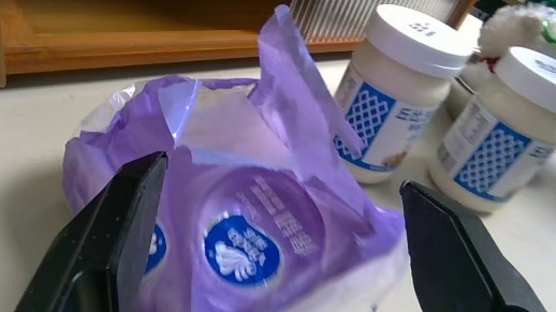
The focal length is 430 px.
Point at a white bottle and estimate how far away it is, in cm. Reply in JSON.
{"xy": [399, 75], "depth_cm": 21.8}
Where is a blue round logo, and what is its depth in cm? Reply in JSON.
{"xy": [242, 253], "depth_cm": 14.4}
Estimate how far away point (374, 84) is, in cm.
22.8
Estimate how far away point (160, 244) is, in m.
0.14
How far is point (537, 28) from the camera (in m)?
0.32
